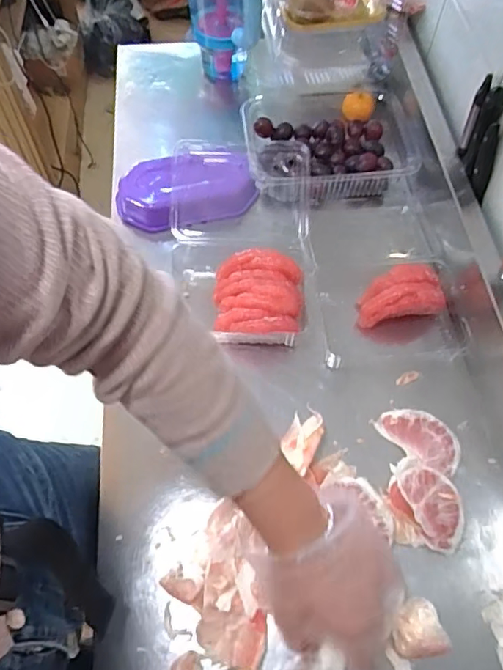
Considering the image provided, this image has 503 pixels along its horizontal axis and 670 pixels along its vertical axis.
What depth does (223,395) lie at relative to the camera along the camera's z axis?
371mm

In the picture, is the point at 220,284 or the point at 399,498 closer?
the point at 399,498

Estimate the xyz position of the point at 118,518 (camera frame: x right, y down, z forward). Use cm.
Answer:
(-13.3, 18.4, 53.5)

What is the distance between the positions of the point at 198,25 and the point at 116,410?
638 millimetres

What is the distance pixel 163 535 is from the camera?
527mm

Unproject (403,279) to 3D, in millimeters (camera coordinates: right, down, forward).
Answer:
(178, -65, 624)

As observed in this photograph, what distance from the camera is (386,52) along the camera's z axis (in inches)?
30.67

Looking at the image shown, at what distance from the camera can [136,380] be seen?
344mm

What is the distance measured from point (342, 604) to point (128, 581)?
0.699 ft

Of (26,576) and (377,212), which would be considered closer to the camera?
(26,576)

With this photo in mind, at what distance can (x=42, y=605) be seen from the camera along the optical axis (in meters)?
0.359

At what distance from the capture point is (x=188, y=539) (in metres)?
0.526

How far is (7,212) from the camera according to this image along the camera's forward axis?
0.799ft

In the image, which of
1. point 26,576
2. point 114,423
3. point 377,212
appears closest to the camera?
point 26,576

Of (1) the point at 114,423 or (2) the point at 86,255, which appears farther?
(1) the point at 114,423

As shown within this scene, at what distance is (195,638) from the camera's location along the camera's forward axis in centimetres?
48.1

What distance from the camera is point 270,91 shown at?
0.791 meters

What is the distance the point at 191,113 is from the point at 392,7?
13.73 inches

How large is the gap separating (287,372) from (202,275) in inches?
6.65

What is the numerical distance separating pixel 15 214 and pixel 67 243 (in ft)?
0.103

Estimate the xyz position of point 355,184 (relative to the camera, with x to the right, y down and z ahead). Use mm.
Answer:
(140, -204, 722)

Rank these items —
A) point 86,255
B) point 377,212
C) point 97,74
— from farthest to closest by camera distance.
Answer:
point 97,74 → point 377,212 → point 86,255

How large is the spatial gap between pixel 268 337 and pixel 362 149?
0.329m
